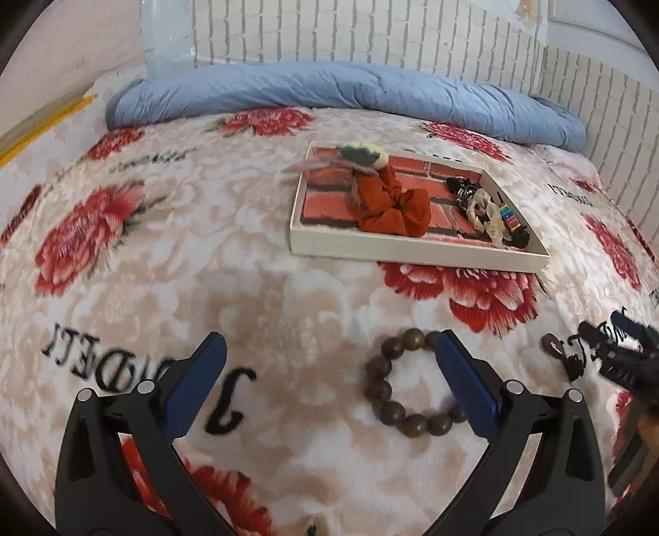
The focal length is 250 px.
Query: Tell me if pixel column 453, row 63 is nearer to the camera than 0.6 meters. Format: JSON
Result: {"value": false}
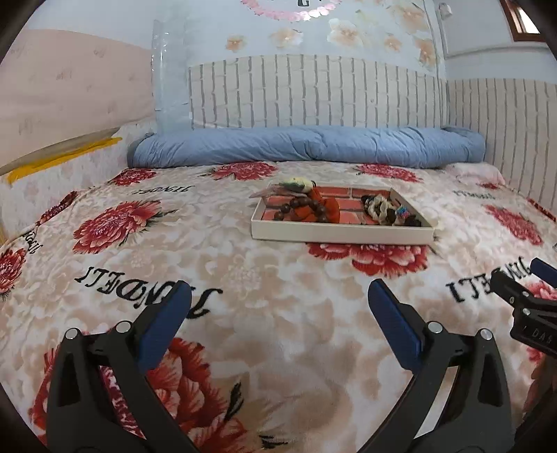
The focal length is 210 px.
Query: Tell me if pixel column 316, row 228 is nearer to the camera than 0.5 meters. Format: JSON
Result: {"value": true}
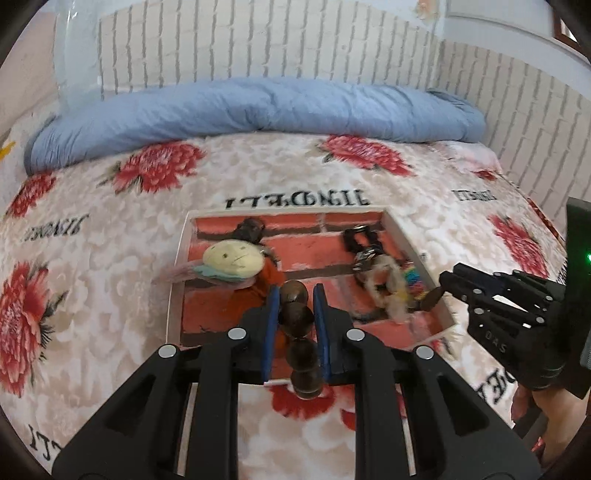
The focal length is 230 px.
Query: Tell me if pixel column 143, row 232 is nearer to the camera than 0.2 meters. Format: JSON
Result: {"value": false}
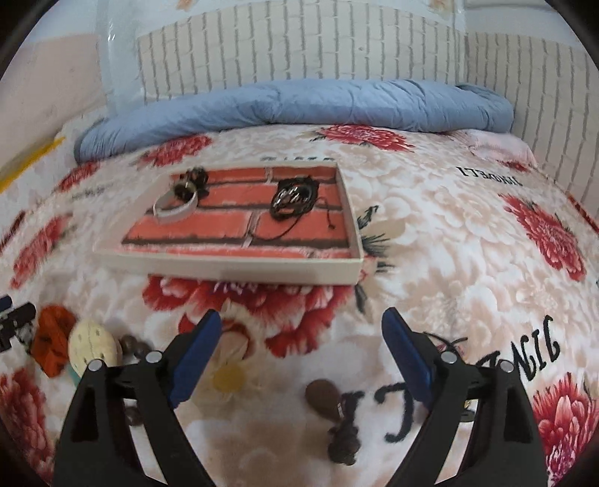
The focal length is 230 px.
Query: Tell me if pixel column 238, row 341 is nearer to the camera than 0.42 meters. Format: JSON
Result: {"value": true}
